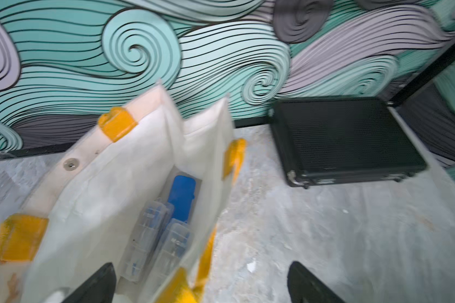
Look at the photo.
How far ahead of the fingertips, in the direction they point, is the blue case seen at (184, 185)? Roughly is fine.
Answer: 267 mm
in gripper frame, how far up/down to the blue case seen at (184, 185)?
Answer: Down by 127 mm
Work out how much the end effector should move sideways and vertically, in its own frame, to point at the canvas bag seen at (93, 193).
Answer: Left by 145 mm, down by 56 mm
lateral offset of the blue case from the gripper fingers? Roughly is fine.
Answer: Left by 37 mm
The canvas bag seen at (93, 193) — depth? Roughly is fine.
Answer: 246 mm
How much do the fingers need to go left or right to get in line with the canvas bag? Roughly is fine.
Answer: Left by 145 mm
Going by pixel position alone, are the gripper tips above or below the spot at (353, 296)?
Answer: Above
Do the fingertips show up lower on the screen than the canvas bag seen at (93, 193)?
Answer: Yes
